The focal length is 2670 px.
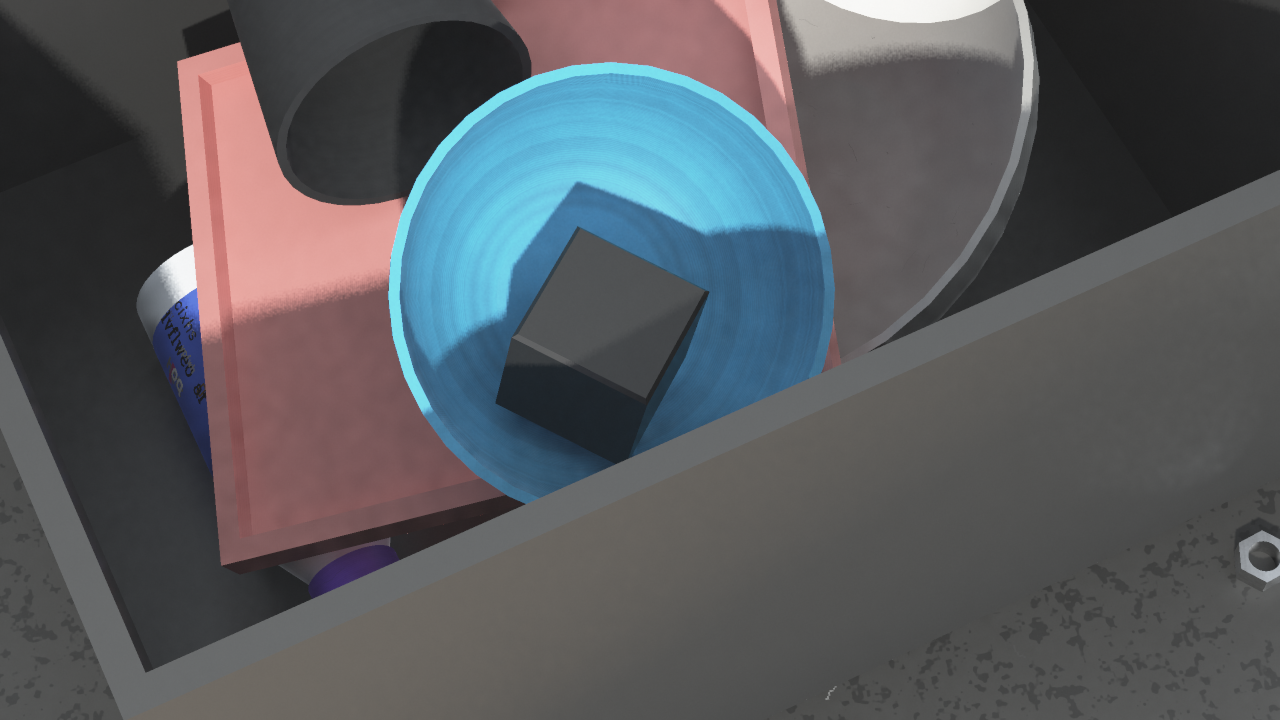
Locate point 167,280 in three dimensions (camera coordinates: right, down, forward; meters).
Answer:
(-0.153, -0.026, 0.866)

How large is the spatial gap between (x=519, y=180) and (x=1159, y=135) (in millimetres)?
261

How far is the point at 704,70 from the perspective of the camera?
820 millimetres

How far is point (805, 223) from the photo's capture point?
756 millimetres

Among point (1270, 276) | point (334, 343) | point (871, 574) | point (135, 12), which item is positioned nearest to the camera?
point (1270, 276)

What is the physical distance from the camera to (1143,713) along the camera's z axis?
0.85 meters

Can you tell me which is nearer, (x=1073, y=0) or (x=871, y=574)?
(x=871, y=574)

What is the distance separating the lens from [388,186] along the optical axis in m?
0.83

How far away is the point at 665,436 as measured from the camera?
77.4 centimetres

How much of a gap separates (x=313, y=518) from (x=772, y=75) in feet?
0.64

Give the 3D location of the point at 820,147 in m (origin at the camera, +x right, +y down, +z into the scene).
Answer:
(0.060, -0.071, 0.887)

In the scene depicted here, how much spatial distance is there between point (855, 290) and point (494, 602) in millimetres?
237

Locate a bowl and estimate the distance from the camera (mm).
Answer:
(629, 191), 782 mm

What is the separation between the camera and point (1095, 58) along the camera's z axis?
0.94m

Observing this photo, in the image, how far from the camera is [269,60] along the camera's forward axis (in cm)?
78.8

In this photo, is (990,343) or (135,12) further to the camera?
(135,12)

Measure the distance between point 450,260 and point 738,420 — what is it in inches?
5.46

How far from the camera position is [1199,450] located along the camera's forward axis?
827mm
